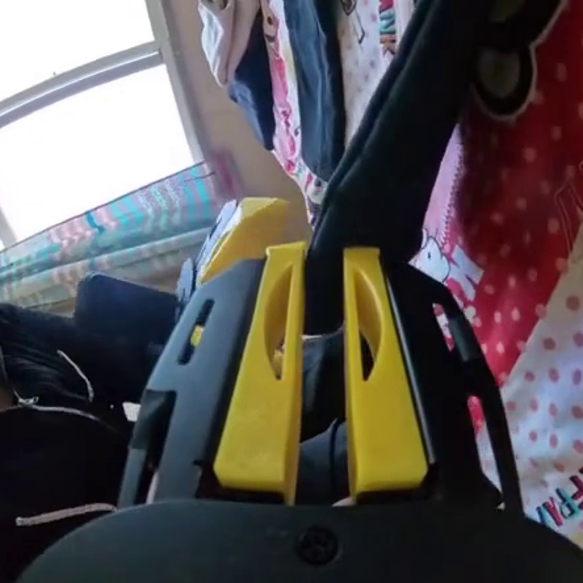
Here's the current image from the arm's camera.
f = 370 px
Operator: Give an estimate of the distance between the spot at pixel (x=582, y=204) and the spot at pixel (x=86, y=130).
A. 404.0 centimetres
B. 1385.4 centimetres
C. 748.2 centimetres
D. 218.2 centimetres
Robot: D
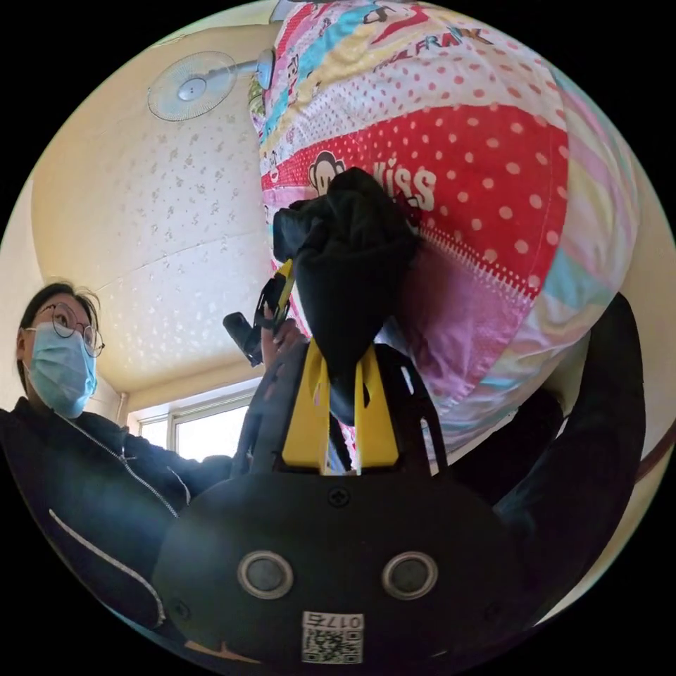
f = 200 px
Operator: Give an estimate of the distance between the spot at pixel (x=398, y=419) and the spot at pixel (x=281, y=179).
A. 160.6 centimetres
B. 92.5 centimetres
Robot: B
